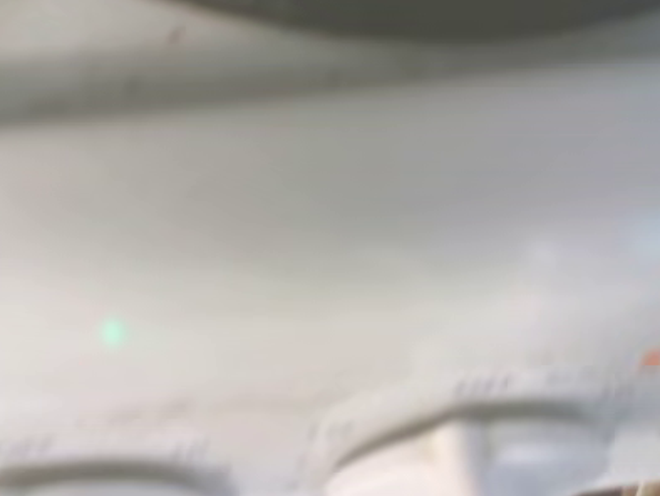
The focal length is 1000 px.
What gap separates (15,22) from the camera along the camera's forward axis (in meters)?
0.128

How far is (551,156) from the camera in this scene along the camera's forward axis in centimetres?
12.5

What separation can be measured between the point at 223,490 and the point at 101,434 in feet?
0.118

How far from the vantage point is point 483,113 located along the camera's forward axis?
12.4 cm

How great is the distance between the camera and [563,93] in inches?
4.95

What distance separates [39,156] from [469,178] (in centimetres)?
5.2

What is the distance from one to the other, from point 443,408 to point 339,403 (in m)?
0.018

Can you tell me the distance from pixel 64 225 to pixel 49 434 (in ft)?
0.138

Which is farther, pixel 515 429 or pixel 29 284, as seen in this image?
pixel 515 429

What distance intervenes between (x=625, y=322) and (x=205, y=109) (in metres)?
0.066

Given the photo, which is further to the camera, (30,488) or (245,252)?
(30,488)

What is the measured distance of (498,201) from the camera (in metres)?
0.124

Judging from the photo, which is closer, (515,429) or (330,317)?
(330,317)

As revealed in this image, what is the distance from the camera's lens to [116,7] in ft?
0.422

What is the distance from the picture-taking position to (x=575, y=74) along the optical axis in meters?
0.126

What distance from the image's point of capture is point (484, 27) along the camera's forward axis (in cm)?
13.0

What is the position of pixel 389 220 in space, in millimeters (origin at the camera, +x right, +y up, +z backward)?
(7, 3, -122)

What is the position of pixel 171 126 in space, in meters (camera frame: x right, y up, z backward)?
(-0.019, 0.015, -0.120)

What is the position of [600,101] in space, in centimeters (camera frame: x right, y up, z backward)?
(3.4, 1.8, -12.6)

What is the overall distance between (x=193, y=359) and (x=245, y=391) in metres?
0.014

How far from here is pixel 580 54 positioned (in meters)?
0.133
